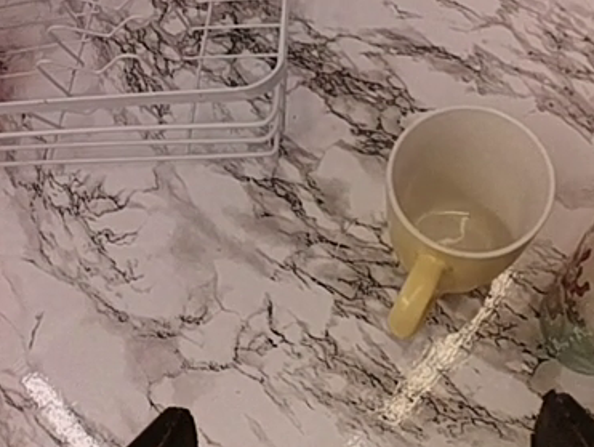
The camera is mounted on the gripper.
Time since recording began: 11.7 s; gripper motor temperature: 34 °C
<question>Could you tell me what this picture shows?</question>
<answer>It shows a pale yellow mug on a marble-patterned surface, with part of a white wire rack at the upper left and part of a clear glass object at the right edge.</answer>
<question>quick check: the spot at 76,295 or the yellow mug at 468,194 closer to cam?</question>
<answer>The yellow mug at 468,194.</answer>
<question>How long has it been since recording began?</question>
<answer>11.7 s</answer>
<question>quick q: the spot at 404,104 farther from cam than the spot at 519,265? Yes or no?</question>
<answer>Yes.</answer>
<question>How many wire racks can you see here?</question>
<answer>There is one wire rack.</answer>
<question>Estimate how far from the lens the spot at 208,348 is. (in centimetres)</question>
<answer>33.6 cm.</answer>
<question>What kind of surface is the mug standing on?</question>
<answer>The mug is standing on a white surface with a dark-veined marble pattern.</answer>
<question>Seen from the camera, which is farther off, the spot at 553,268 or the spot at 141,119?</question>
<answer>The spot at 141,119.</answer>
